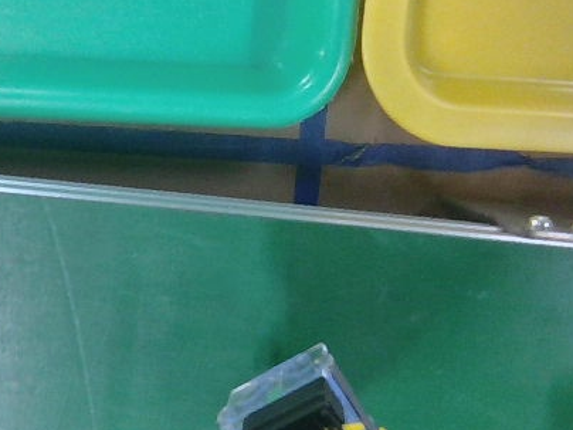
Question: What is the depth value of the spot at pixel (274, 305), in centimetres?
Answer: 20.1

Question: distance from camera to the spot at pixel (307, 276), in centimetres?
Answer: 20.1

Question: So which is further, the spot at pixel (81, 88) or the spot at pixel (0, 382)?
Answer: spot at pixel (81, 88)

